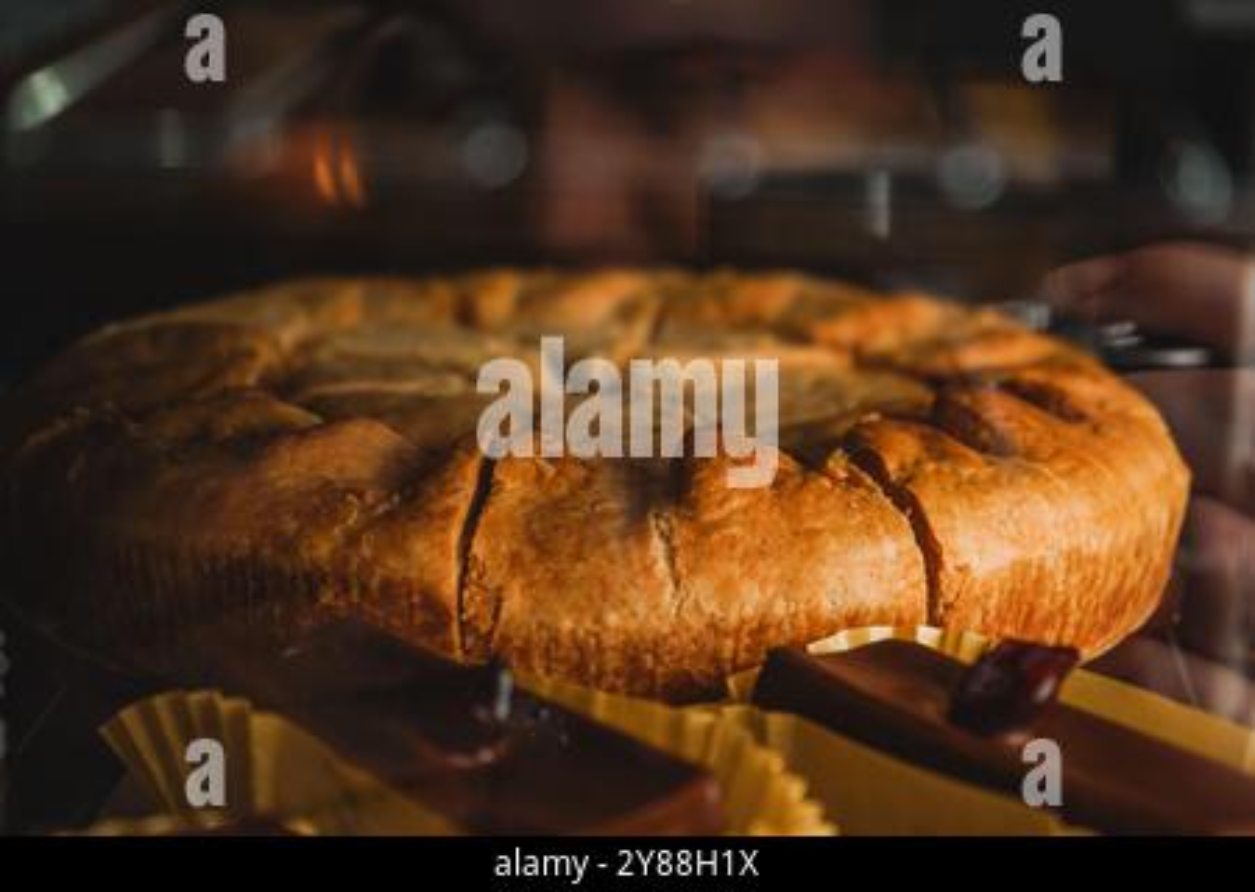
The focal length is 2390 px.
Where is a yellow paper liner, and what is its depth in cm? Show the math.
Pixel: (369, 804)
Opposite edges: (112, 748), (804, 787)
Apparent span = sqrt((804 - 112)^2 + (787 - 748)^2) = 693 px
Real span: about 12.0 cm
Distance from the camera = focal length * real span / apparent span = 2390 * 12.0 / 693 = 41.4 cm
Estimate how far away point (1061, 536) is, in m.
0.46
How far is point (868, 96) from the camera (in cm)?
59.0
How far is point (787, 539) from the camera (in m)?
0.44
